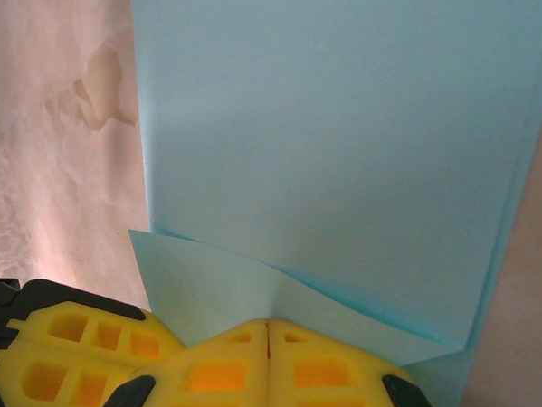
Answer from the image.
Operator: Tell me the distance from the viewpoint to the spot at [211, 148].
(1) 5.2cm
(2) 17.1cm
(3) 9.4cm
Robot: 3
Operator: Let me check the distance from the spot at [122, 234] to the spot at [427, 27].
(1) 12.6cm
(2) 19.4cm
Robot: 1
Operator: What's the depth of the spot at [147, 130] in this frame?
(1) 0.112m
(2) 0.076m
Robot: 1
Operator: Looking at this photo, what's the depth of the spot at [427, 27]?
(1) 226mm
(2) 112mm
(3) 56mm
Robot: 3
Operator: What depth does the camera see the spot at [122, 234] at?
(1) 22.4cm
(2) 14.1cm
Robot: 2
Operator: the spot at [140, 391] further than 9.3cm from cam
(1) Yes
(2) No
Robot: 2
